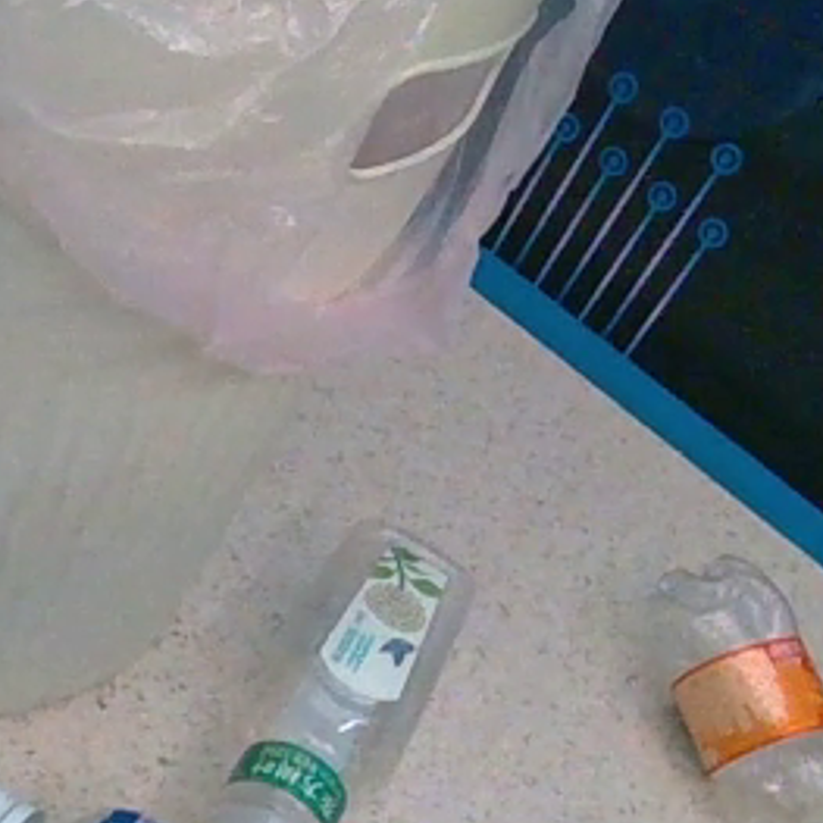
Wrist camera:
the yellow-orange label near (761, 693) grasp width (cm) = 3.8
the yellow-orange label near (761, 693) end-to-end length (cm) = 5.6
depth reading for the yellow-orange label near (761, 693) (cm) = 50.0
